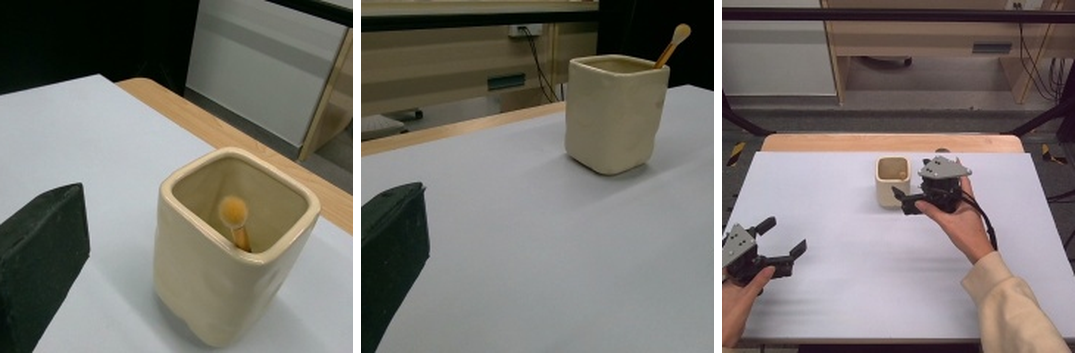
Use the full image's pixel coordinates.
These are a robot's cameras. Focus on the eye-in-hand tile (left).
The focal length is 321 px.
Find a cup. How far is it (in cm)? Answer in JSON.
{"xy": [225, 249], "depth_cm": 15.9}
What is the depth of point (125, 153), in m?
0.383
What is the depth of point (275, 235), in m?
0.237
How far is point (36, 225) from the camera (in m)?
0.068
